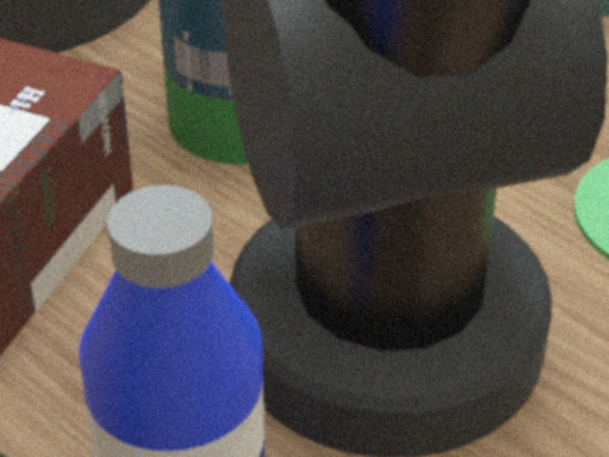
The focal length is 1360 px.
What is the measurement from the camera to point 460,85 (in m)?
0.449

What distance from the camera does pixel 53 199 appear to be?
1.942 ft

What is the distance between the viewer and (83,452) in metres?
0.548

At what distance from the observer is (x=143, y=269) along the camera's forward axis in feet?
1.270

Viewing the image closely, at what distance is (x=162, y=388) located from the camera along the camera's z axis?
405 millimetres

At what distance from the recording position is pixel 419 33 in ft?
1.409

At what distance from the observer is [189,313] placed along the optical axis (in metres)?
0.400
